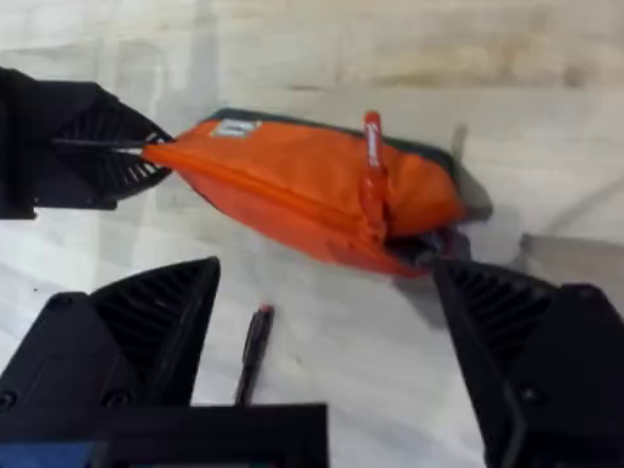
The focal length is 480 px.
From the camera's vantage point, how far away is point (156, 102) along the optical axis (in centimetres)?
46.1

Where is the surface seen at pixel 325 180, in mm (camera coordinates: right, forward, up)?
(8, 274, 31)

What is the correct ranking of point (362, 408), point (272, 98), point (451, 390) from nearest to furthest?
point (451, 390)
point (362, 408)
point (272, 98)

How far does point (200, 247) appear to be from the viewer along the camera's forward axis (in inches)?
17.24

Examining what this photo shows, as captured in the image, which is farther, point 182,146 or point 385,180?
point 182,146

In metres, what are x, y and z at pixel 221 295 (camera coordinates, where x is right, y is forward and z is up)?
(-0.080, 0.426, -0.055)

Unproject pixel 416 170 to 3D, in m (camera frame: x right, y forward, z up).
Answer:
(0.060, 0.273, 0.036)

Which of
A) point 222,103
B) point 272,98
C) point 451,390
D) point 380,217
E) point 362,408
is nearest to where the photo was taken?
point 380,217

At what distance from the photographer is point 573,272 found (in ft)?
0.896

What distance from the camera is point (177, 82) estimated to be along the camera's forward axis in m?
0.444

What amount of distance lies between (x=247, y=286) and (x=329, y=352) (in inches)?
3.67

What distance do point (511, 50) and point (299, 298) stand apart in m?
0.230

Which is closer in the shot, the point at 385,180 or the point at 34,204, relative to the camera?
the point at 385,180

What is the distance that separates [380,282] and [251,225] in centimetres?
10.0

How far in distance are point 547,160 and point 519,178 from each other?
0.061 ft

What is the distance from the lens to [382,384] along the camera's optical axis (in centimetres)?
34.4

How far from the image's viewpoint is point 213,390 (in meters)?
0.437

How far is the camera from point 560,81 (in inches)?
10.69

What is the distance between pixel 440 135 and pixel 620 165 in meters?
0.105

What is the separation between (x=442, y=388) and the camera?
0.319m

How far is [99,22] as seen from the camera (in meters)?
0.503

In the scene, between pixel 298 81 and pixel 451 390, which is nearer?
pixel 451 390

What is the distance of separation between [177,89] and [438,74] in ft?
0.820
